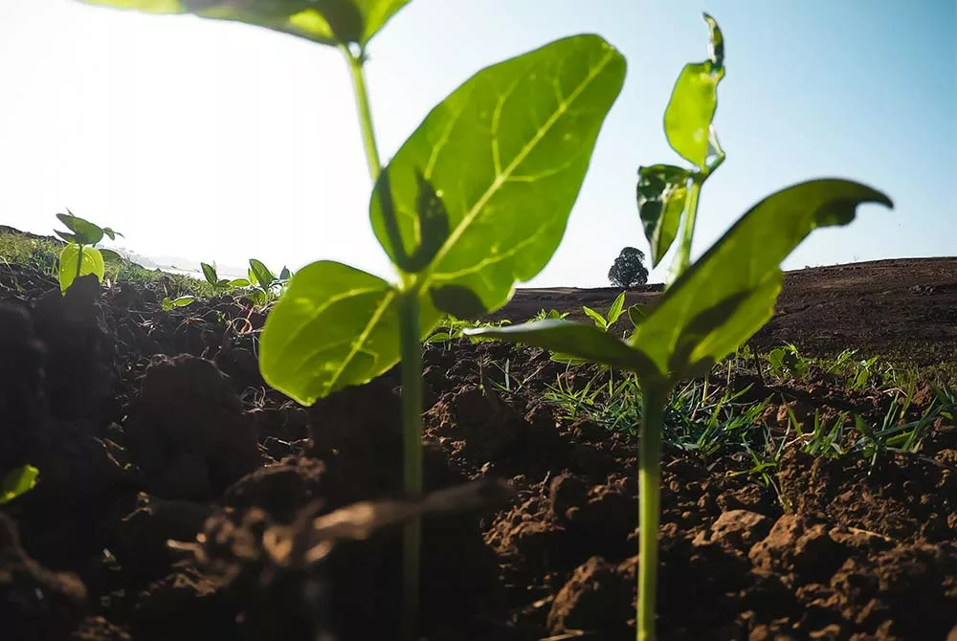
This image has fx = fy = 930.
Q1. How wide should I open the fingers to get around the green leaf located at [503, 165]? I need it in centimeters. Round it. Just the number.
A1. 4

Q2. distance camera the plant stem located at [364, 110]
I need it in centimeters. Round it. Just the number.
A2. 19

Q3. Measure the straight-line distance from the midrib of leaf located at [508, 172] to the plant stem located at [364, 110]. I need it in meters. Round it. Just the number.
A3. 0.03

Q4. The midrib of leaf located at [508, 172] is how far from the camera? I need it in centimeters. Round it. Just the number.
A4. 20

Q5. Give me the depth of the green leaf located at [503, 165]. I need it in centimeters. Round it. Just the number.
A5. 20

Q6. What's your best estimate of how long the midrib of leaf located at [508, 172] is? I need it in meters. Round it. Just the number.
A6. 0.07

